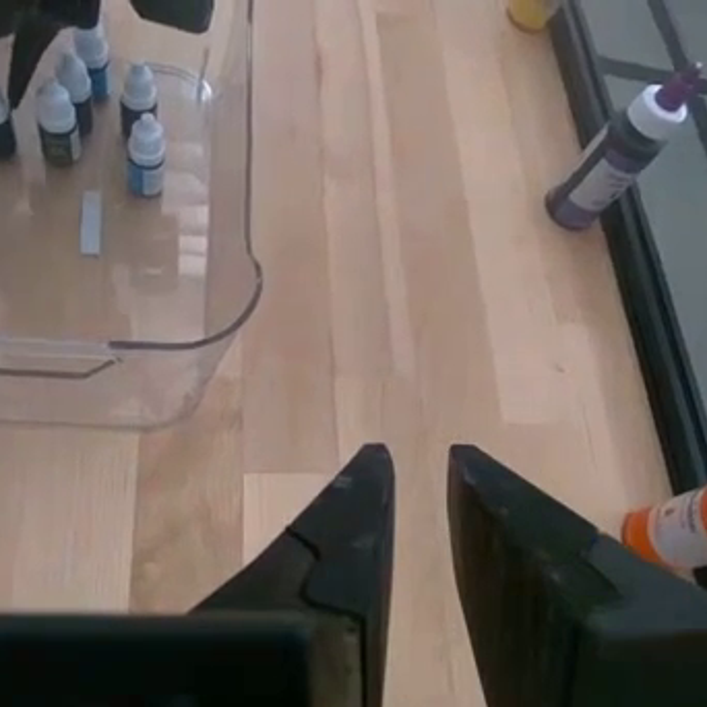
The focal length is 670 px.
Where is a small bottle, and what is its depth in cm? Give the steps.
Location: (147, 133)
Endpoints: (145, 114), (145, 195)
Size in the image = 195 - 114 = 81 px
Actual size ≈ 4.2 cm
Distance from the camera = focal length · actual size / size in the image = 670 · 4.2 / 81 = 34.7 cm
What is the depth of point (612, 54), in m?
1.985
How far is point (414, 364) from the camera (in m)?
0.365
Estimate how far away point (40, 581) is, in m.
0.274
